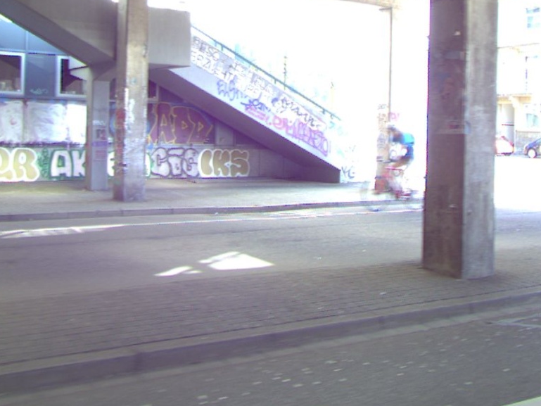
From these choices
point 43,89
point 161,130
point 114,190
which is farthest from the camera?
point 161,130

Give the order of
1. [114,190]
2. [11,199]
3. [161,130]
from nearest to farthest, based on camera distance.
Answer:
[11,199] → [114,190] → [161,130]

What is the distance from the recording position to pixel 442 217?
6.88 metres

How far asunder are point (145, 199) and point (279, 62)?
26.7ft

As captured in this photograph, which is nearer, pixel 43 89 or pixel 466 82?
pixel 466 82

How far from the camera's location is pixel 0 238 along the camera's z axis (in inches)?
339

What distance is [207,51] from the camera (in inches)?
642

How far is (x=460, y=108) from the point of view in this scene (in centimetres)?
668

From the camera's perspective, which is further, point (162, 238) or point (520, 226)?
point (520, 226)

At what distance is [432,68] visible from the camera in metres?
6.83

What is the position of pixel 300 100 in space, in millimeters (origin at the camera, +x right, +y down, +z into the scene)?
(747, -2583, 18020)

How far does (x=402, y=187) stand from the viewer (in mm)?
14502

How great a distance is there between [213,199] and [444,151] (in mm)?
7424

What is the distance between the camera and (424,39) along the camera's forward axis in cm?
689

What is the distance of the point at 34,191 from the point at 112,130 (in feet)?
6.32

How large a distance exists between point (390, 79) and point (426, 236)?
1092 centimetres

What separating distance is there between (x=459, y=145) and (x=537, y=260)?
5.34ft

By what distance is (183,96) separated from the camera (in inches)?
712

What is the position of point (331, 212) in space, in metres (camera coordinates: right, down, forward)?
(1.04, 0.14, 12.41)

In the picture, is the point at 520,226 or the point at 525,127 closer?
the point at 520,226

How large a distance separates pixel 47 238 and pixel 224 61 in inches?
353

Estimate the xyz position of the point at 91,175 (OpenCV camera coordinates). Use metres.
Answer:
(-3.97, -0.57, 15.11)

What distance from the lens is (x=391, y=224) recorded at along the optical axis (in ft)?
34.8
